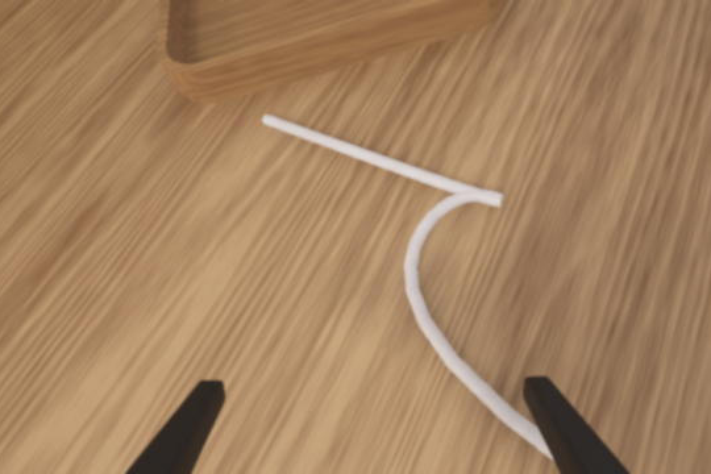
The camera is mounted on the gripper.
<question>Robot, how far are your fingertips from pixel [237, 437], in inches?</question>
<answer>3.7 in</answer>
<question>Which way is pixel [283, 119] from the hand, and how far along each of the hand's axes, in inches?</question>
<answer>2.1 in to the left, 2.6 in up, 6.7 in forward</answer>
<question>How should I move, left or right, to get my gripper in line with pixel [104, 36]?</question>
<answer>left</answer>
